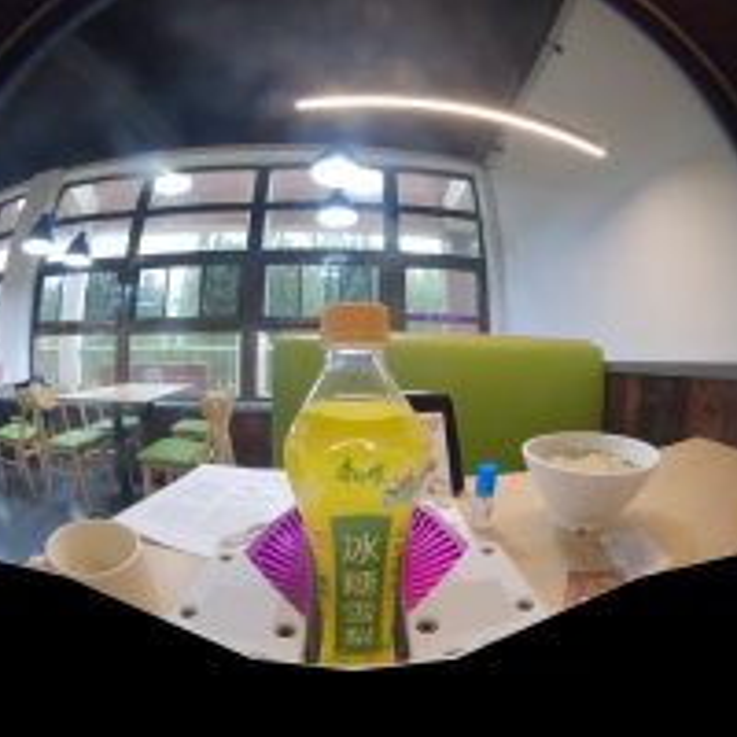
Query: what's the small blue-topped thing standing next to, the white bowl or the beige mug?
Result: bowl
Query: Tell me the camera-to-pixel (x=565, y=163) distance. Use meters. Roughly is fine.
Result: 1.4
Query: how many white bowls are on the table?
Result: just one
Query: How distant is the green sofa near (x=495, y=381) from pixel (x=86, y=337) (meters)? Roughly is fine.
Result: 3.7
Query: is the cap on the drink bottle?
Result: yes, it's on
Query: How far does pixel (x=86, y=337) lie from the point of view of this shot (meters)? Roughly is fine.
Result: 2.4
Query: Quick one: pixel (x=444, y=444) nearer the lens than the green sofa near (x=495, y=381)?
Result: Yes.
